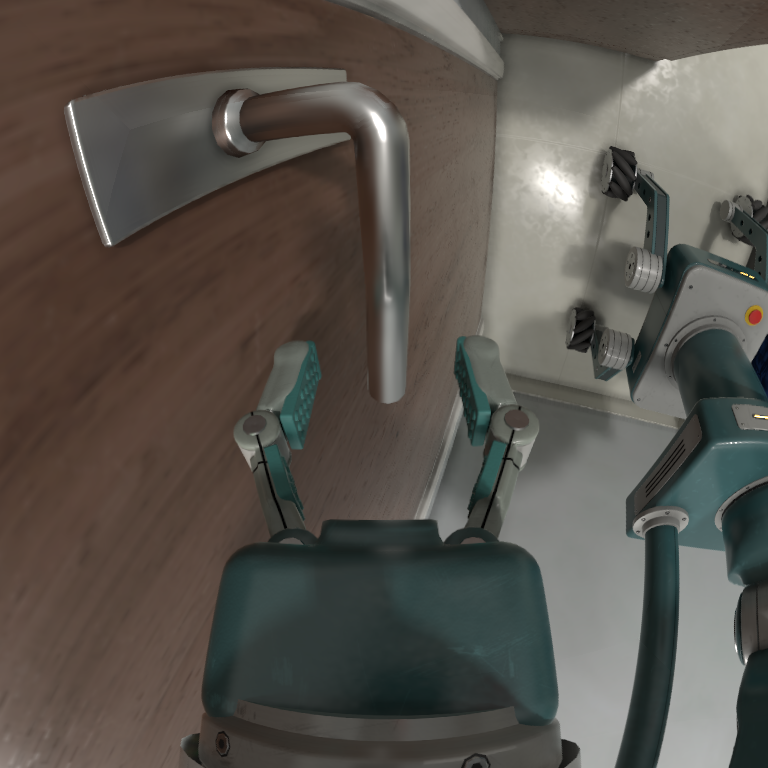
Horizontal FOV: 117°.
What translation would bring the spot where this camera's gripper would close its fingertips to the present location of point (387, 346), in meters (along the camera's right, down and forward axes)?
(0.001, -0.009, 0.015)

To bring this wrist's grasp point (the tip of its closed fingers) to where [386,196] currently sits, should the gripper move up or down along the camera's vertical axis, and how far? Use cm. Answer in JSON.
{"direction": "up", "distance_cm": 4.8}

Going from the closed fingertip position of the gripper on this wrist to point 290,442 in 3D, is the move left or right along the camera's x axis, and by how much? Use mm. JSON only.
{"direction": "left", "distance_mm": 28}

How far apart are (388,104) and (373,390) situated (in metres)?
0.110

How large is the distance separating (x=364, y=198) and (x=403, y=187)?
0.46 inches

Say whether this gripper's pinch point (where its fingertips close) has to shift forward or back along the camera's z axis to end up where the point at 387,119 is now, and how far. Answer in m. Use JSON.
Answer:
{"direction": "back", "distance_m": 0.037}

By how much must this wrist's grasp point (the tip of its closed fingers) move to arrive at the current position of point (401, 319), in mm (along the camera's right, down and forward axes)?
(5, -18, 6)

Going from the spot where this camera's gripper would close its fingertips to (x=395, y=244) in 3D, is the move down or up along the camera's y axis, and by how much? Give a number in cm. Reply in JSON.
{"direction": "up", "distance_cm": 3.7}

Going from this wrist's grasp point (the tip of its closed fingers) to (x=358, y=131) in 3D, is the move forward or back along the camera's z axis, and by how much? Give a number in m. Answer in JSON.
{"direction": "back", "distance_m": 0.034}

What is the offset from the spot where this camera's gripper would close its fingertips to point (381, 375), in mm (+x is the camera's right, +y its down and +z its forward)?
(-2, 1, 28)

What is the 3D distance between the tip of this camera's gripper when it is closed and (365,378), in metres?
0.174

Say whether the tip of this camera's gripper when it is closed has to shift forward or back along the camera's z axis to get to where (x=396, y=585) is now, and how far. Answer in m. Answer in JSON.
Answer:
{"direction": "back", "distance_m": 0.068}

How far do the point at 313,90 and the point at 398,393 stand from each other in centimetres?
11.9

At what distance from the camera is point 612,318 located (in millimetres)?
1076

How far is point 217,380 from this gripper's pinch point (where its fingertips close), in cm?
6.6

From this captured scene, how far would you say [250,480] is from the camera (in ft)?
0.554

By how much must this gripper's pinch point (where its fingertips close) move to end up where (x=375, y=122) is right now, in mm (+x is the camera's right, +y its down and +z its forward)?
(-3, -65, -37)

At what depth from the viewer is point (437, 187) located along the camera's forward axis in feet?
1.239

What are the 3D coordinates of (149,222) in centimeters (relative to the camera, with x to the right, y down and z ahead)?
(-6.5, -4.5, 8.3)

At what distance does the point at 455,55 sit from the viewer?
349 mm
